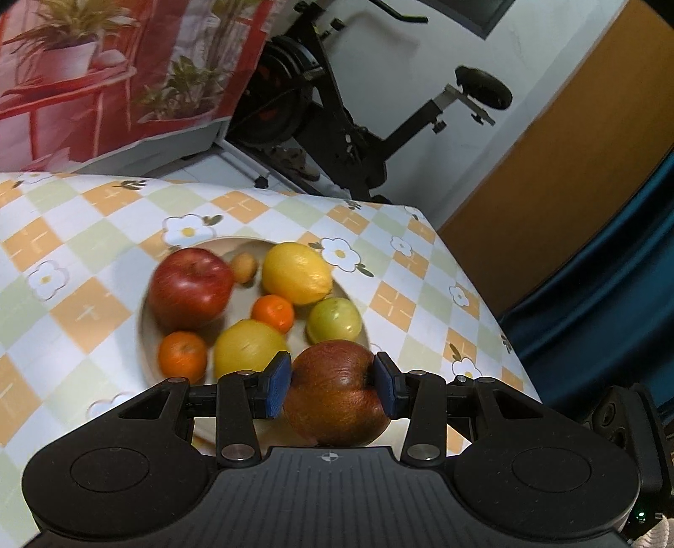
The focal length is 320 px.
Input: Given the spot at pixel (115,105) and the spot at pixel (513,444), return the one farther from the camera.
[a] the spot at pixel (115,105)
[b] the spot at pixel (513,444)
Output: a
Input: Between the spot at pixel (322,389) and the spot at pixel (109,221), which is at greater depth?
[a] the spot at pixel (322,389)
[b] the spot at pixel (109,221)
Output: b
Input: I need to know if the spot at pixel (382,204) is closer than 22 centimeters to the camera.
[a] No
[b] Yes
Output: a
Input: Report the depth value at the spot at pixel (181,396).
[a] 20.3 centimeters
[b] 31.7 centimeters
[c] 13.0 centimeters
[d] 8.3 centimeters
Output: d
Input: Report the point-to-point distance between the spot at pixel (115,105) and the spot at pixel (574,225).
[a] 32.0 centimeters
[b] 122.4 centimeters
[c] 62.5 centimeters
[d] 16.3 centimeters
Output: b
Input: What is the true 3D distance from the spot at pixel (181,396) to the spot at pixel (513,444)?
[a] 9.2 centimeters
[b] 5.8 centimeters
Output: a
